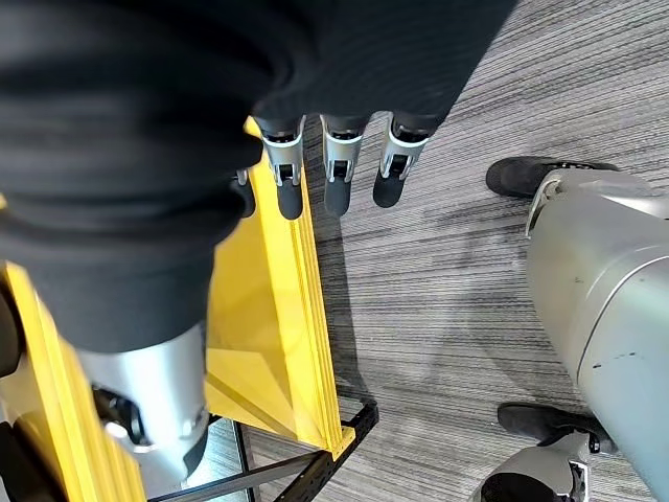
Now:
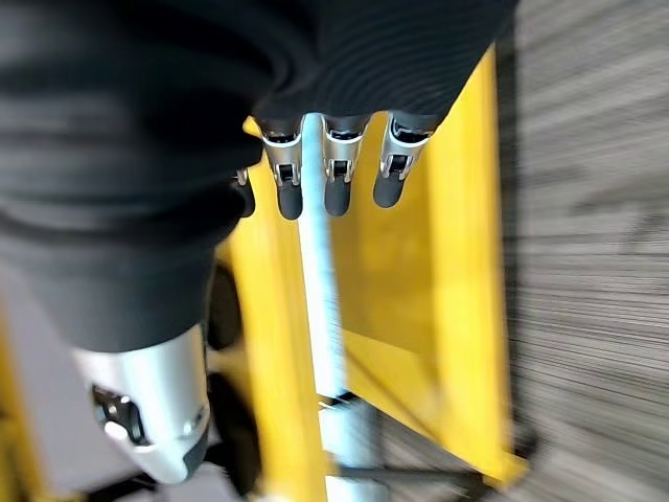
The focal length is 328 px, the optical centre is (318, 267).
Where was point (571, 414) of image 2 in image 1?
[383, 379]
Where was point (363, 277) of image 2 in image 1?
hidden
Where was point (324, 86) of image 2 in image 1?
on the gripper
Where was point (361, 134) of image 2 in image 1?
on the gripper
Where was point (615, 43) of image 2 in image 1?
hidden
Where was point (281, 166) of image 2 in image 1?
on the gripper
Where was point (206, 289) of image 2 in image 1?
on the gripper
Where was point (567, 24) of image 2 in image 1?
hidden
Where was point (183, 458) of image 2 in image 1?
on the gripper
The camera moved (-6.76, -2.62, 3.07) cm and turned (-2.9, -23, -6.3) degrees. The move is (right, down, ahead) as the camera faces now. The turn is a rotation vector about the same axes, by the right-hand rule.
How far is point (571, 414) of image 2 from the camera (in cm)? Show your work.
Same point in image 1: (383, 379)
Lens distortion: small
Without the rotation = (383, 379) rotated by (2.9, 23, 6.3) degrees = (523, 394)
Shift in x = 523 - 571 = -48 px
Pixels from centre = 523 - 318 = 205 px
Depth = (focal length * move right - pixels from centre * move ahead) / shift = (328 * (-6.76) - 205 * 3.07) / (-48) = (-2217.28 - 629.35) / (-48) = -2846.63 / (-48) = 59.3 cm
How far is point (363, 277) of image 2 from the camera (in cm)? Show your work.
Same point in image 1: hidden, so can't triangulate
Depth ~ 78.4 cm
